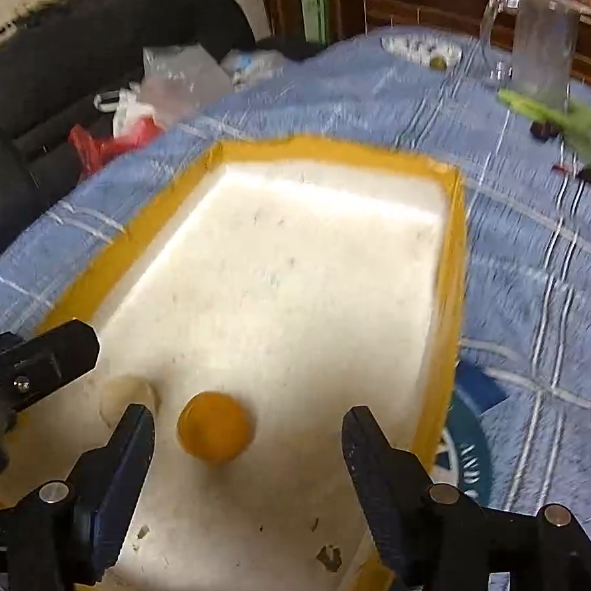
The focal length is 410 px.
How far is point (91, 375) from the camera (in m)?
0.218
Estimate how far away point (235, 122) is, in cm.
35.8
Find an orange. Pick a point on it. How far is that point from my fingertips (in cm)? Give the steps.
Where the fingertips would meet: at (249, 419), depth ≈ 12.9 cm
Orange: at (213, 422), depth ≈ 17.8 cm
Forward = object depth - fingertip depth = 17.8 - 12.9 = 4.9 cm
Right of the fingertips ≈ -1.6 cm
Down from the fingertips ≈ 1.5 cm
Total distance = √(forward² + right² + down²) = √(4.9² + (-1.6)² + 1.5²) = 5.4 cm
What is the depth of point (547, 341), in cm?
18.7
